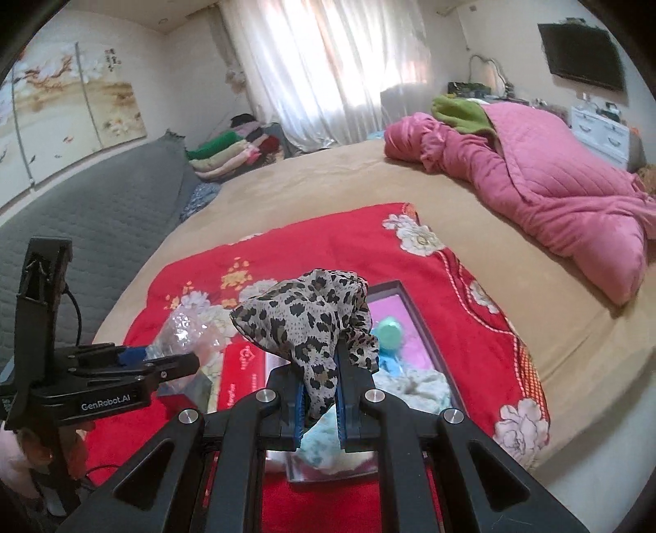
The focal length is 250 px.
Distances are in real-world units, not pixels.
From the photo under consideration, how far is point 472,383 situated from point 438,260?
0.275 meters

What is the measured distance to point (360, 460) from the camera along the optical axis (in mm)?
226

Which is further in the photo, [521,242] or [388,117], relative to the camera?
[388,117]

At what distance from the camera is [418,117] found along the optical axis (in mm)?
924

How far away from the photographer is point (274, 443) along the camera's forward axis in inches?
2.49

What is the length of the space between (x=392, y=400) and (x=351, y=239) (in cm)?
56.6

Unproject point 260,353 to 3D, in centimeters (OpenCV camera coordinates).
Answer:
(-8.8, 10.1, 33.6)

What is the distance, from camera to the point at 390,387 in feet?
0.900

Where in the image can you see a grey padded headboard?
(82, 213)

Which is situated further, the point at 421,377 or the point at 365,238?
the point at 365,238

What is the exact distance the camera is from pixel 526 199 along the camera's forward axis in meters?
0.451

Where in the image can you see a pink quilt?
[554,185]

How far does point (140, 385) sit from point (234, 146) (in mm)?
2020

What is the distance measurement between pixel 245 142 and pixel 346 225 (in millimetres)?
1614

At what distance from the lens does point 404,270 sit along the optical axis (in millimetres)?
493

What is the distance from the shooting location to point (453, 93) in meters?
2.142

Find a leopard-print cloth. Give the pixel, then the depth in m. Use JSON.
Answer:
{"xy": [312, 316], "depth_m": 0.102}

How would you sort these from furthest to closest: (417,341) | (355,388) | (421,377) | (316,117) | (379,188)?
1. (316,117)
2. (379,188)
3. (417,341)
4. (421,377)
5. (355,388)

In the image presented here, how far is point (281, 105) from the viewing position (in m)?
2.211

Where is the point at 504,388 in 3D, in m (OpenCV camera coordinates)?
(0.249, 0.149, 0.258)
